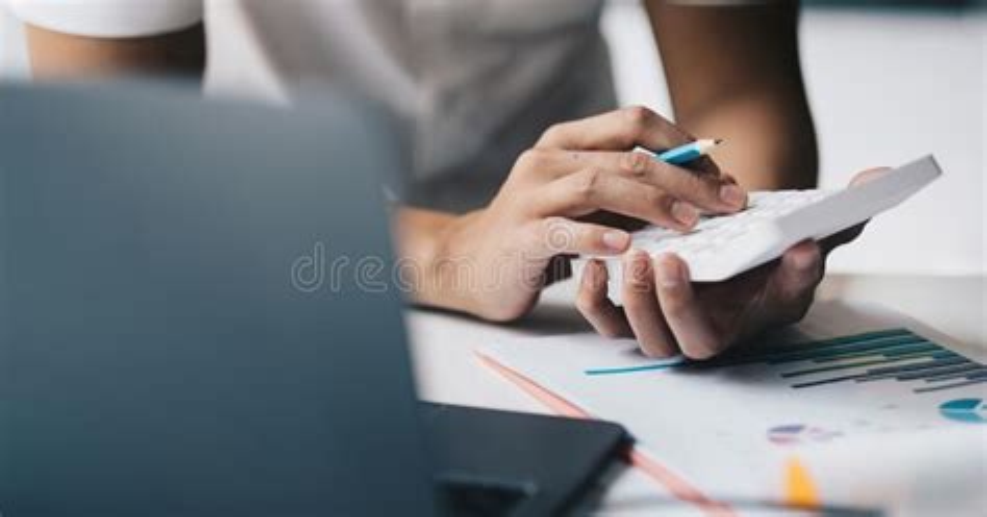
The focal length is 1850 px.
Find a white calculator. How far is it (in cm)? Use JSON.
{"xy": [773, 224], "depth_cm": 83.1}
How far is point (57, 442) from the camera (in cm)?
75.8
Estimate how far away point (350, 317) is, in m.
0.691
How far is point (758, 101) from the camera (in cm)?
121.5
